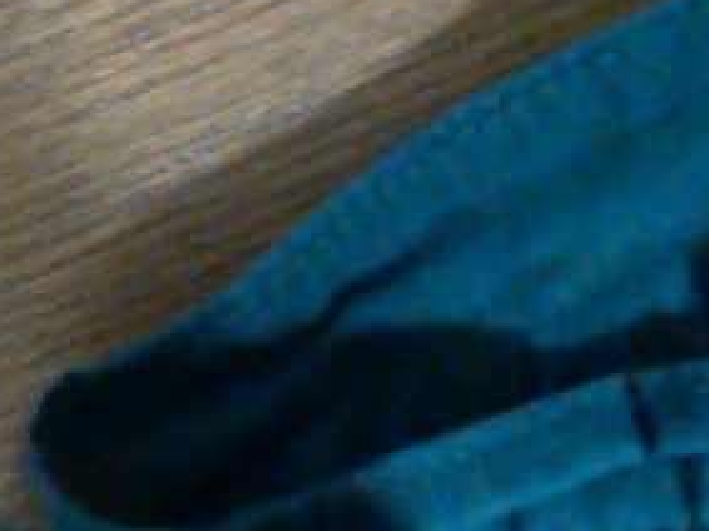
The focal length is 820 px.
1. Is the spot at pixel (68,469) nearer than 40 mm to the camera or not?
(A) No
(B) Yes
(A)
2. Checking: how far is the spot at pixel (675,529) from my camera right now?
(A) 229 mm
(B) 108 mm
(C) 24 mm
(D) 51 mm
(B)
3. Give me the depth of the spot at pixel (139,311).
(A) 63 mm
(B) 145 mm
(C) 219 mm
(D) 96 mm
(D)
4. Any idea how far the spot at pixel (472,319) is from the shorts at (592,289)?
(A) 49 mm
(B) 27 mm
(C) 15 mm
(C)
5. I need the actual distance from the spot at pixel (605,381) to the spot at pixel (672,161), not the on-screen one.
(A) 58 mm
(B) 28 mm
(B)
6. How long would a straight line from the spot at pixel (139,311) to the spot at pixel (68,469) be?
20 mm.
